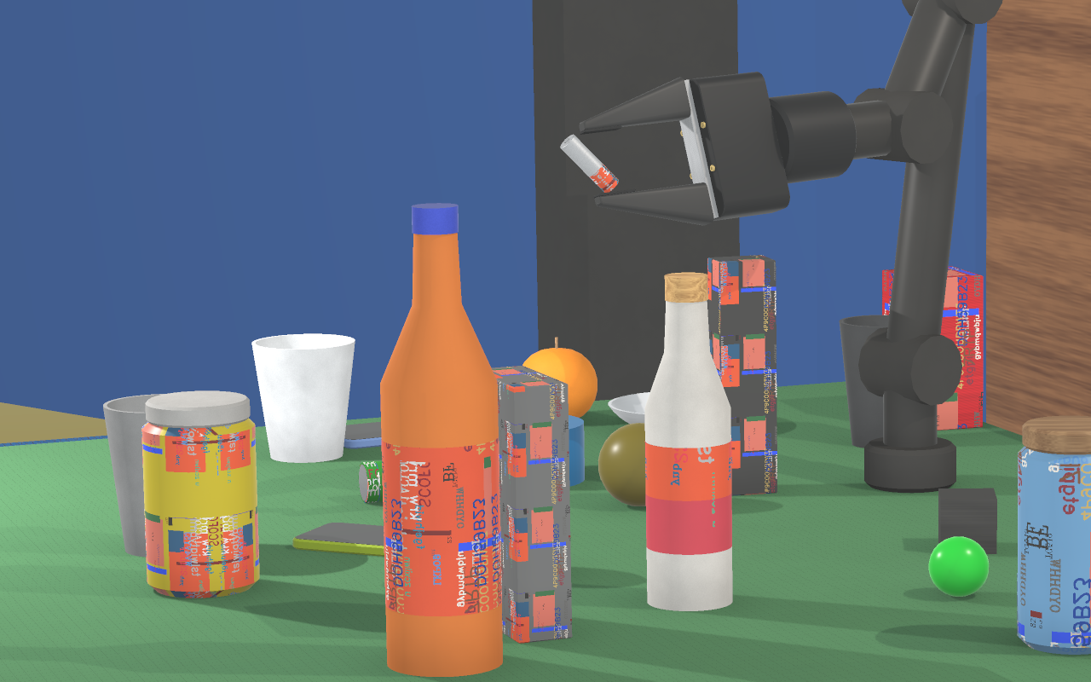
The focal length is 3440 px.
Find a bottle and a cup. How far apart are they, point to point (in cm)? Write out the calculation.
Bottle: pixel (441, 473), depth ≈ 219.3 cm
Cup: pixel (304, 394), depth ≈ 293.9 cm
Gap across the image ≈ 14.5 cm
Depth gap = 293.9 - 219.3 = 74.6 cm
Total distance = √(gap across the image² + depth gap²) = √(14.5² + 74.6²) = 76.0 cm
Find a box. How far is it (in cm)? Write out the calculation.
Pixel: (534, 505)
Edge pixels: (529, 368), (540, 640)
Size in pixels = √((540 - 529)² + (640 - 368)²) = 272 px
Real size ≈ 18.3 cm
Distance from the camera = focal length · real size / size in pixels = 3440 · 18.3 / 272 = 231.4 cm
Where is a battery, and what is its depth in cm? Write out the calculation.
Pixel: (589, 164)
Edge pixels: (565, 139), (613, 187)
Size in pixels = √((613 - 565)² + (187 - 139)²) = 68 px
Real size ≈ 5.2 cm
Distance from the camera = focal length · real size / size in pixels = 3440 · 5.2 / 68 = 263.1 cm
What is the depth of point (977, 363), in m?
3.06
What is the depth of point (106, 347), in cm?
727.4
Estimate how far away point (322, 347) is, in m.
3.01
